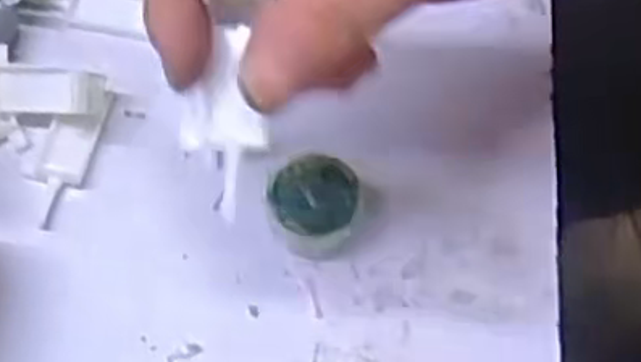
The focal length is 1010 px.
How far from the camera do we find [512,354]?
34.0cm

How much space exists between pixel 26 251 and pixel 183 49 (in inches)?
5.41

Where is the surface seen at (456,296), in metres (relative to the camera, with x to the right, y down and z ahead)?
(0.045, 0.039, 0.348)

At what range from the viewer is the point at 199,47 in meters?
0.237

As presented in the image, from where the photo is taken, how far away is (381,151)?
37.4 cm

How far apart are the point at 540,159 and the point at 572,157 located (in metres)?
0.642

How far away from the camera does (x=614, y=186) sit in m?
1.002

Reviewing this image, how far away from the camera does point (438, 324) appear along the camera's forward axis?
343 mm

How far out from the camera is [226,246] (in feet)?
1.149

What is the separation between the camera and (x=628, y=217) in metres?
1.004

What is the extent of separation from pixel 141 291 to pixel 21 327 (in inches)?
1.64

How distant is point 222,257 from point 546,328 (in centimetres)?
11.1

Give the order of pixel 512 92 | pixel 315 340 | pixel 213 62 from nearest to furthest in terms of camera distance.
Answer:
pixel 213 62, pixel 315 340, pixel 512 92

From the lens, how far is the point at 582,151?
986 mm

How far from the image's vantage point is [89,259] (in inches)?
13.44

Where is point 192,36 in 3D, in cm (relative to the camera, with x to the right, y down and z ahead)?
(-3.0, -3.4, 23.6)

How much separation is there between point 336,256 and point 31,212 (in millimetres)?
109

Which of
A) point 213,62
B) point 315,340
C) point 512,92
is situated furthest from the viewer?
point 512,92

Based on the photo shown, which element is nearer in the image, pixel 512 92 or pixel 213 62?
pixel 213 62

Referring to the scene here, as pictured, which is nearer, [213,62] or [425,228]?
[213,62]

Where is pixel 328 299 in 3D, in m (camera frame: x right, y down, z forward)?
(0.002, 0.040, 0.344)

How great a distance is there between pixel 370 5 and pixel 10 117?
0.592ft
